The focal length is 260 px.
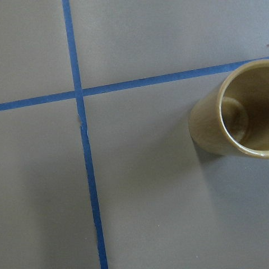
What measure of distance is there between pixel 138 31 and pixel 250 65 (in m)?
0.182

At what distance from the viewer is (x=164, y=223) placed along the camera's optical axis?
0.345 meters

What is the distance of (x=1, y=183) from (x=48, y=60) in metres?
0.183

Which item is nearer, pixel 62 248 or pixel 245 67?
pixel 245 67

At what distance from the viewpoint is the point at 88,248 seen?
0.345 m

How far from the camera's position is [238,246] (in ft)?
1.125

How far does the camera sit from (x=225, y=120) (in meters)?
0.341

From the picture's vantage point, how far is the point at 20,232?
34.7cm

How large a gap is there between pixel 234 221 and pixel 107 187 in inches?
6.74

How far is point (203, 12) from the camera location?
0.356 metres

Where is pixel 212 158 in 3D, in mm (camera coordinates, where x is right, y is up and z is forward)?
(102, -31, 348)

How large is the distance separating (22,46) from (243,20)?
0.305 metres

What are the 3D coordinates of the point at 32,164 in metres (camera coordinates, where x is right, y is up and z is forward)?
(-0.141, -0.042, 0.350)

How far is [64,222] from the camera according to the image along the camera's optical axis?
0.347 metres

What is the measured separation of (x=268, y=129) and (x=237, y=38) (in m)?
0.140

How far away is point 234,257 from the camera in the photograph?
1.123 ft

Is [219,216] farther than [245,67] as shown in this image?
Yes

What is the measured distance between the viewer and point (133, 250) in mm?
344

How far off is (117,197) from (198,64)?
0.209 m

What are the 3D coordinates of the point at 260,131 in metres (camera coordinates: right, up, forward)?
(0.144, 0.004, 0.307)
